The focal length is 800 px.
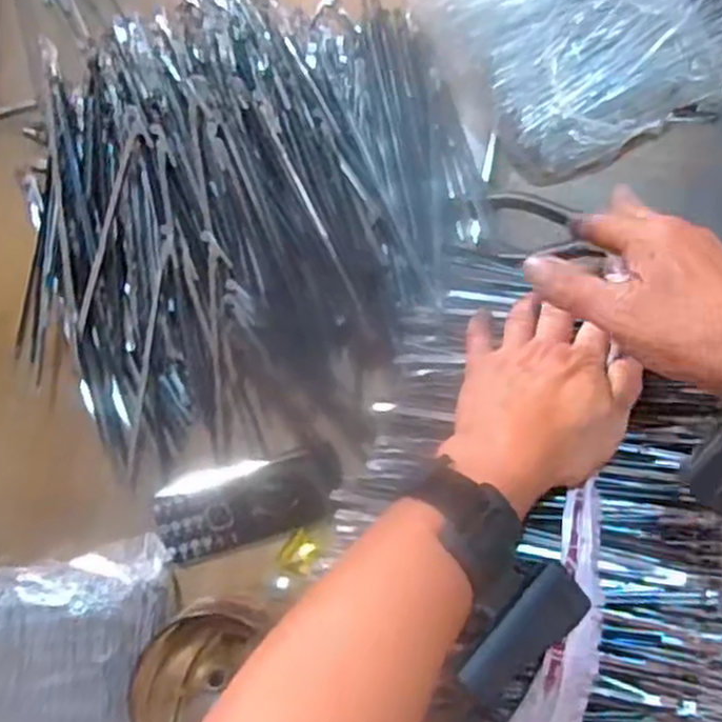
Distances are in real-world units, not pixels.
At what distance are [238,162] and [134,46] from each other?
107 mm

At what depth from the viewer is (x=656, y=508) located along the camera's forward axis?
39.6 cm

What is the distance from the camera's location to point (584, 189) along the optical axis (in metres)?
0.55

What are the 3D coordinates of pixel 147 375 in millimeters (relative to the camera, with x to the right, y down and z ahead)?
(-141, 7, 557)

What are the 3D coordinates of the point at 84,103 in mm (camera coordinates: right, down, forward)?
(-187, -177, 550)

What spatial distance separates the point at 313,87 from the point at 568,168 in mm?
183

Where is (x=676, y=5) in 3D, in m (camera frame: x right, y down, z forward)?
(0.207, -0.234, 0.489)

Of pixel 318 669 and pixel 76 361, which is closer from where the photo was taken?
pixel 318 669

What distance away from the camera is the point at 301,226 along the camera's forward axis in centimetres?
50.1

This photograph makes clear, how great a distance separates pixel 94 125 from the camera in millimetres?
551

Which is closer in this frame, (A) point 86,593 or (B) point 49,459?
(A) point 86,593

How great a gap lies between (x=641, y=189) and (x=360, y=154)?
20.5 centimetres

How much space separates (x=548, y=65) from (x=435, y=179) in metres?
0.11

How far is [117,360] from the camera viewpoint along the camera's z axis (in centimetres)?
56.3

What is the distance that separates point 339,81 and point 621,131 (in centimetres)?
19.7

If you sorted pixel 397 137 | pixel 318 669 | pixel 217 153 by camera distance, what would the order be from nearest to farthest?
pixel 318 669, pixel 217 153, pixel 397 137

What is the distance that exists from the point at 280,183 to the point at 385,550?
0.837 ft

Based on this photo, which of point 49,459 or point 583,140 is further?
point 49,459

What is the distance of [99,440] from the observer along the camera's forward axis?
580 millimetres

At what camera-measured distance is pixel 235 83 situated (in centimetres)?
48.2

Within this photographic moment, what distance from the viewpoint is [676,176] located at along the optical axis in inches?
21.46

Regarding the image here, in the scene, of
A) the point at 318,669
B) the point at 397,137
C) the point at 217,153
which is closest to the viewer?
the point at 318,669

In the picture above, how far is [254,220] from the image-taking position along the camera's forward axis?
49.7cm
